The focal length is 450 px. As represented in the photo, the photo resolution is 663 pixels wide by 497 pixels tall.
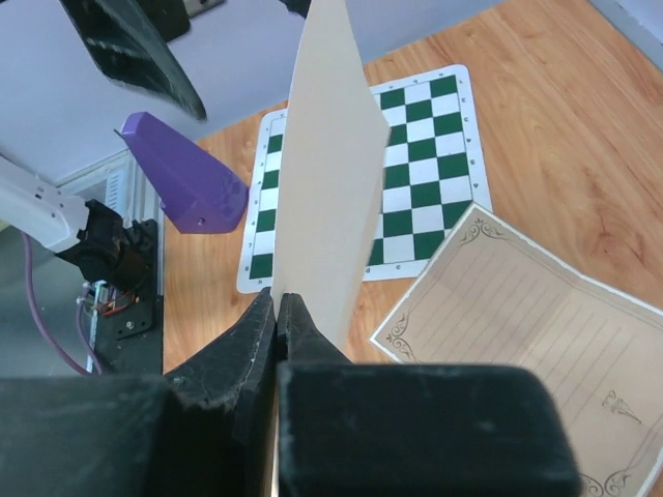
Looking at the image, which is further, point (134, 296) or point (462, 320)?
point (134, 296)

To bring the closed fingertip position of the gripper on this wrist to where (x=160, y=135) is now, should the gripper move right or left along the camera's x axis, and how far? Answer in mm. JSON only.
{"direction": "left", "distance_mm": 200}

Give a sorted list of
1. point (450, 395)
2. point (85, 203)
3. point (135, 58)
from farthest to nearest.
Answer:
point (85, 203) → point (135, 58) → point (450, 395)

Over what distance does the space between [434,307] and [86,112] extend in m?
0.686

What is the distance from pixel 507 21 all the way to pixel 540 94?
0.534ft

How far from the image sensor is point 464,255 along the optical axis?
0.469 meters

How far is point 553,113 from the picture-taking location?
1.898 feet

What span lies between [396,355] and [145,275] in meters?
0.399

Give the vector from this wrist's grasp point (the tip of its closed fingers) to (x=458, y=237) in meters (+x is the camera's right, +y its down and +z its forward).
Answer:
(0.148, -0.028, 0.323)

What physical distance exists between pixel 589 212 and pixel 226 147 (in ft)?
1.788

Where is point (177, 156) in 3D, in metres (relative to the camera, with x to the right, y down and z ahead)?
(-0.203, -0.121, 0.572)

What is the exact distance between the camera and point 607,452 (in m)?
0.389

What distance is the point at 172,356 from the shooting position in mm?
586

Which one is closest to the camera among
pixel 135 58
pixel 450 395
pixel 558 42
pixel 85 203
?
pixel 450 395

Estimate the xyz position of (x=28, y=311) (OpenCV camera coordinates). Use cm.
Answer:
(-51.7, 10.7, 71.8)

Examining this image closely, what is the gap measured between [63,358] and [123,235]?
0.211m

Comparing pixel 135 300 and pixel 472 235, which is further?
pixel 135 300

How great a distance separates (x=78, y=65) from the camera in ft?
2.252

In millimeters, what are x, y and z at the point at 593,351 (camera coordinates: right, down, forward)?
(241, 95, 427)

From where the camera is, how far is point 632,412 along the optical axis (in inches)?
15.91

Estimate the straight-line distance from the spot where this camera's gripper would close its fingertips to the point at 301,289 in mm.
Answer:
8

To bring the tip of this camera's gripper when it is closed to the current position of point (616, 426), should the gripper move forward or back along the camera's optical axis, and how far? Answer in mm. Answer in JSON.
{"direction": "forward", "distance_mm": 253}

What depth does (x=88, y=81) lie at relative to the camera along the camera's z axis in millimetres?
712

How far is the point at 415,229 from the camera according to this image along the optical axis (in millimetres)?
560

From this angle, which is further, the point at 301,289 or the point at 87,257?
the point at 87,257

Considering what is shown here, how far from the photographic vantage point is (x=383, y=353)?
0.458m

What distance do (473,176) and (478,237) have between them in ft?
0.422
